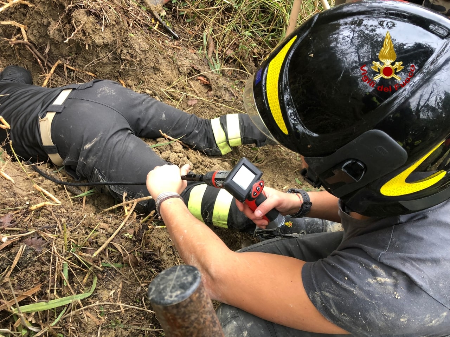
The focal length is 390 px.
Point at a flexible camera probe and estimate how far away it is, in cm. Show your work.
Location: (242, 187)
Edges: (181, 176), (284, 219)
Apparent span = √((284 - 181)² + (219 - 176)²) = 112 px
Physical span ≈ 25.4 cm
Distance from the camera = focal length × physical span / apparent span = 390 × 25.4 / 112 = 88.4 cm
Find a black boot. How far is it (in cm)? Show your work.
Location: (298, 228)
Edges: (253, 234), (340, 223)
Apparent span = √((340 - 253)² + (234 - 223)²) = 88 px
Physical span ≈ 26.6 cm
Distance from the camera = focal length × physical span / apparent span = 390 × 26.6 / 88 = 117.9 cm
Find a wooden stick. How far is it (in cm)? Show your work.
Location: (115, 232)
Edges: (94, 257), (136, 202)
Apparent span = √((136 - 94)² + (257 - 202)²) = 69 px
Physical span ≈ 17.1 cm
Distance from the camera = focal length × physical span / apparent span = 390 × 17.1 / 69 = 96.7 cm
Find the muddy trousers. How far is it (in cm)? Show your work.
Location: (129, 157)
Edges: (48, 109), (253, 224)
Apparent span = √((253 - 48)² + (224 - 109)²) = 235 px
Physical span ≈ 68.5 cm
Distance from the camera = focal length × physical span / apparent span = 390 × 68.5 / 235 = 113.7 cm
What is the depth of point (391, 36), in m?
0.630
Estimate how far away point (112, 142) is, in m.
1.117
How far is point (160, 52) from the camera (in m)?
1.463
